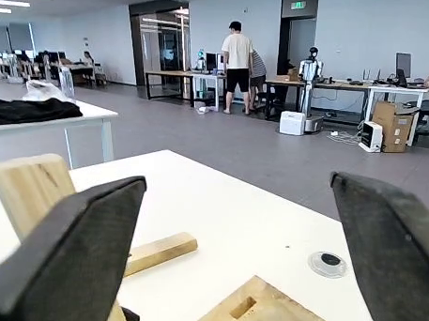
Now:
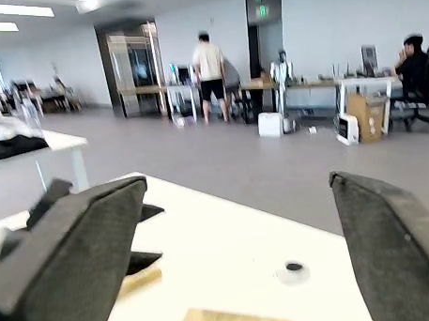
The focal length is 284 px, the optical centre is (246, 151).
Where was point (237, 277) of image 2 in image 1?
[270, 262]
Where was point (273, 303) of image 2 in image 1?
[310, 293]
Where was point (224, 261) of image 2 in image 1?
[257, 244]
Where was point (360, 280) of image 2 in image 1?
on the gripper
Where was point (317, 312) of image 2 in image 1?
[358, 308]
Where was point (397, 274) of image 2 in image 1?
on the gripper
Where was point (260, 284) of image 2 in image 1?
[295, 272]
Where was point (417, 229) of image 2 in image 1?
on the gripper
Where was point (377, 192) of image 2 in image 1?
on the gripper
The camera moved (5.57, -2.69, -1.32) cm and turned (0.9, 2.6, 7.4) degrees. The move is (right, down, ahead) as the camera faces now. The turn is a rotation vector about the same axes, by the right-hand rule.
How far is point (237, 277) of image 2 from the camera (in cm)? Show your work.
Match in image 1: (270, 262)
Lens distortion: small
With the camera's turn undone = (270, 262) rotated by (-0.9, -2.6, -7.4) degrees = (272, 264)
Parallax in x = 272 − 237 = 35 px
Pixels from centre = 272 − 246 = 26 px
Depth = (focal length × move right − pixels from centre × move ahead) ÷ parallax = (284 × 5.57 − 26 × (-1.32)) ÷ 35 = (1581.88 − (-34.32)) ÷ 35 = 1616.2 ÷ 35 = 46.2 cm
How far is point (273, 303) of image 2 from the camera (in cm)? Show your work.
Match in image 1: (310, 293)
Lens distortion: small
With the camera's turn undone = (310, 293) rotated by (-0.9, -2.6, -7.4) degrees = (315, 288)
Parallax in x = 315 − 273 = 42 px
Pixels from centre = 315 − 246 = 69 px
Depth = (focal length × move right − pixels from centre × move ahead) ÷ parallax = (284 × 5.57 − 69 × (-1.32)) ÷ 42 = (1581.88 − (-91.08)) ÷ 42 = 1672.96 ÷ 42 = 39.8 cm
